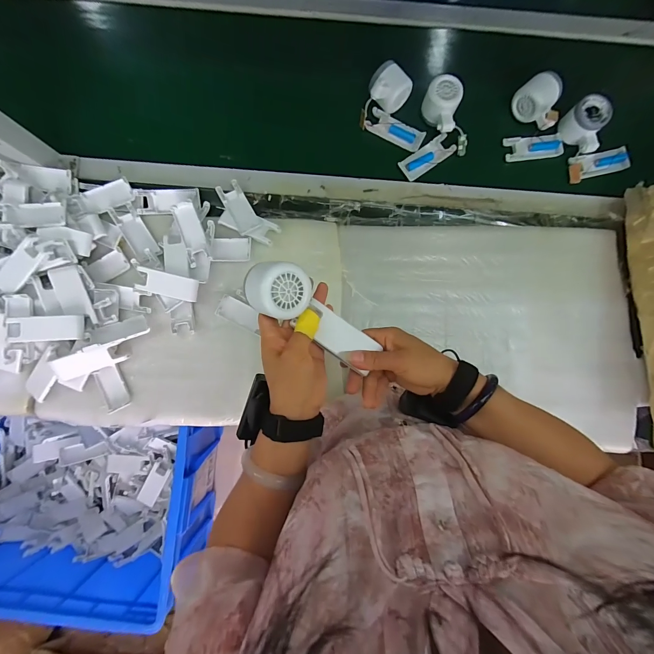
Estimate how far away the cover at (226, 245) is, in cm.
52.6
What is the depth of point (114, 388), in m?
0.51
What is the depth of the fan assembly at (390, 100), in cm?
53.7
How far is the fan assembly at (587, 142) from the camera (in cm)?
54.5
